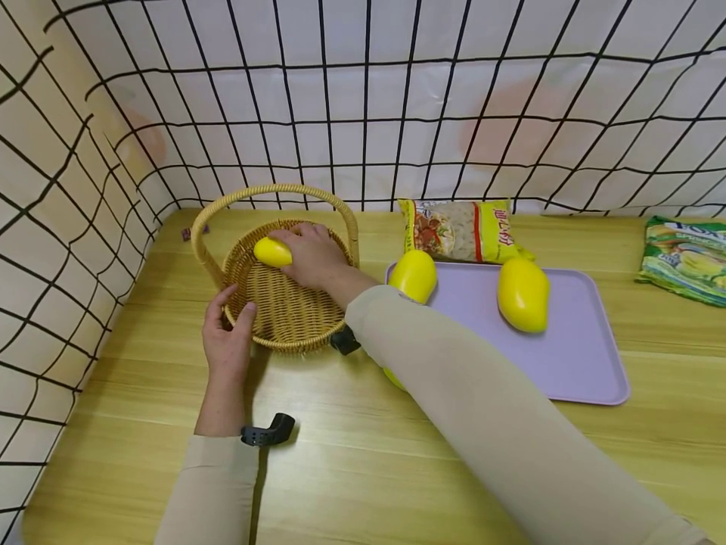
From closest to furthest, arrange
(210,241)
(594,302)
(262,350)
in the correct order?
(262,350) → (594,302) → (210,241)

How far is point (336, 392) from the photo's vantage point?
1.626ft

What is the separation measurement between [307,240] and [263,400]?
0.253 meters

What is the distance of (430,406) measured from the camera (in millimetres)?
322

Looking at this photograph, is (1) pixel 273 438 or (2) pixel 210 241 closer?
(1) pixel 273 438

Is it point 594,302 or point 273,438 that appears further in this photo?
point 594,302

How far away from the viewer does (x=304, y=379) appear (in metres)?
0.504

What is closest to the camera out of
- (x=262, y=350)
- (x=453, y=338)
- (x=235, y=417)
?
(x=453, y=338)

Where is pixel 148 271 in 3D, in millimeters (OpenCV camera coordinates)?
(-381, -2, 603)

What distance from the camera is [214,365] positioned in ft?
1.438

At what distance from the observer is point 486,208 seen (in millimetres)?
630

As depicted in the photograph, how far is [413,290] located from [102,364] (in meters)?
0.477

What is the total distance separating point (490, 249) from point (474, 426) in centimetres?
36.1

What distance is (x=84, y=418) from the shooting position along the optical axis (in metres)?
0.444

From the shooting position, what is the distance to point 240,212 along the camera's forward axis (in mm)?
678

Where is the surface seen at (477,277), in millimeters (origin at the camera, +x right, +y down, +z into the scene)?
(172, 8, 589)

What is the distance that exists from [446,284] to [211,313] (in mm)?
355

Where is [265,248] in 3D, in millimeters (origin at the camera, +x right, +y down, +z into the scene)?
(-153, -42, 560)

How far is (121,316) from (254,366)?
246mm

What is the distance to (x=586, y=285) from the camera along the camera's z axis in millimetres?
589

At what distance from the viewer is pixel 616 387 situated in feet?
1.653

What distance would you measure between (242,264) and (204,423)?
272 millimetres

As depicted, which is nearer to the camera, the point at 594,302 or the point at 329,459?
the point at 329,459
